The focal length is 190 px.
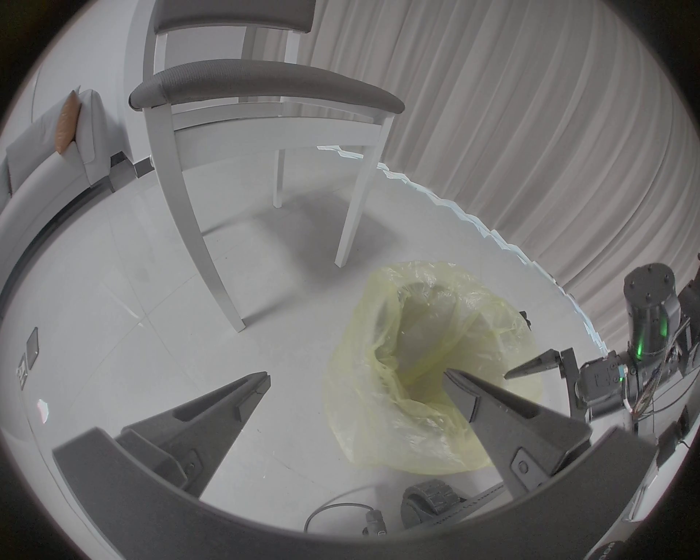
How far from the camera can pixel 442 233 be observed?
0.89m

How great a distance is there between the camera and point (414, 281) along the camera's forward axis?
265 millimetres

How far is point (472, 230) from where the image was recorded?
1034 millimetres

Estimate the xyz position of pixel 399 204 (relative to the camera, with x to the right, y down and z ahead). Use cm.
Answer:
(25.7, -41.0, 94.7)

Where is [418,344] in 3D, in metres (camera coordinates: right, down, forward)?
(0.123, 0.115, 0.324)

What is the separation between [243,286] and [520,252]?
5.349ft

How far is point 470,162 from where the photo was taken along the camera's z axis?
3.046ft

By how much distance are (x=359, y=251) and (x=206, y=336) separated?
1.674ft

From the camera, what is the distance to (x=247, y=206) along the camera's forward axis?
65.2 centimetres

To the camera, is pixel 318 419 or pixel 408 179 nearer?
pixel 318 419

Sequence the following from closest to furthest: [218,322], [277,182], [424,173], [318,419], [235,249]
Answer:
[318,419]
[218,322]
[235,249]
[277,182]
[424,173]

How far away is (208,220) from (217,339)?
1.509ft

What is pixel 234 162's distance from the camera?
2.858 feet

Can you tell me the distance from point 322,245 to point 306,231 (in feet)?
0.28

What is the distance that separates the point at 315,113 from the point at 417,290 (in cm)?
165.4

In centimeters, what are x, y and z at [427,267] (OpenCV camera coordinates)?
(11.8, -2.2, 28.2)

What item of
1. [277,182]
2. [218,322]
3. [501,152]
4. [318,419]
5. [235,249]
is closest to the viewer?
[318,419]

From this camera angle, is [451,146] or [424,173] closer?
[451,146]

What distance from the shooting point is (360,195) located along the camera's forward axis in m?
0.39

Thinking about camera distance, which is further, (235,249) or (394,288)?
(235,249)

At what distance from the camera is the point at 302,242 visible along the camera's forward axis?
600mm

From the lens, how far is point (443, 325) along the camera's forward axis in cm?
29.3

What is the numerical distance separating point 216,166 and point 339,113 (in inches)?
37.02
